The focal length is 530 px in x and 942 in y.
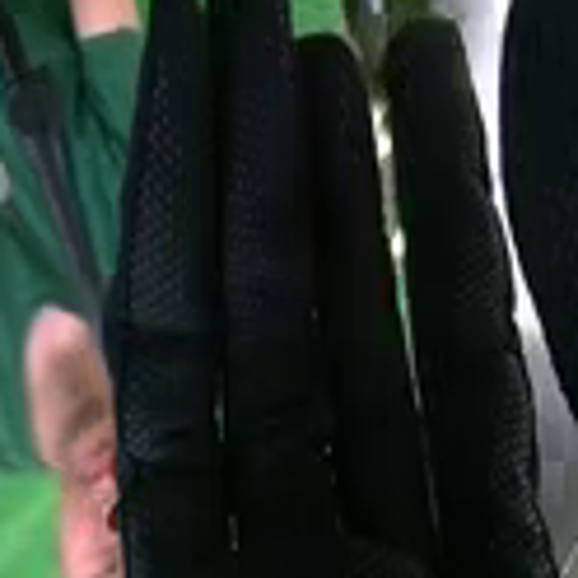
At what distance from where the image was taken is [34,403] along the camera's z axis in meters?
0.783

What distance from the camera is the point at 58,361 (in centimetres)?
78.4

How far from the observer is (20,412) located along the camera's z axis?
785 mm

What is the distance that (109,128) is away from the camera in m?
0.798

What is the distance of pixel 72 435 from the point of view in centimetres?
77.2

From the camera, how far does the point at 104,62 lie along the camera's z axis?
79.0 centimetres

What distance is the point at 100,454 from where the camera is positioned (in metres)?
0.767

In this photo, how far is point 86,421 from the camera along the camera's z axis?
30.51 inches
